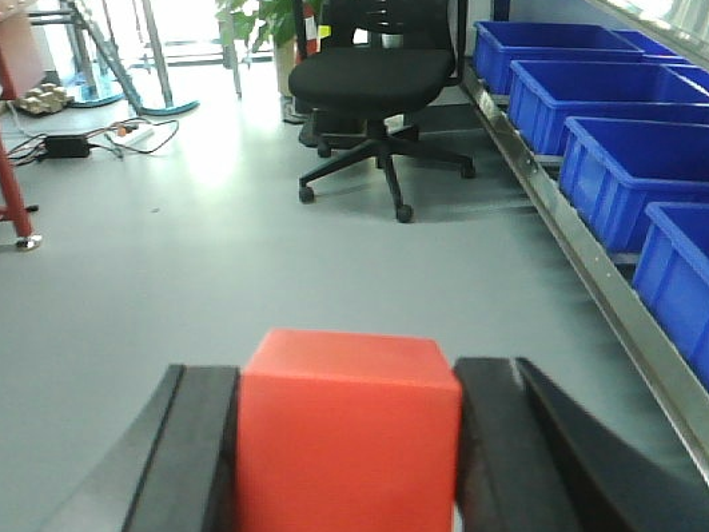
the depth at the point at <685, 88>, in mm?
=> ~1806 millimetres.
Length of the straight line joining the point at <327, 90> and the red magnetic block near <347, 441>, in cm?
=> ~198.5 centimetres.
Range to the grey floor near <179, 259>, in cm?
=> ~201.2 centimetres.
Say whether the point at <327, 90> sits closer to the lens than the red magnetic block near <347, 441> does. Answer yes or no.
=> No.
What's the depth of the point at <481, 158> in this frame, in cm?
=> ~253.0 centimetres.
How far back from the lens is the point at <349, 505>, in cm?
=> ~9.5 centimetres.
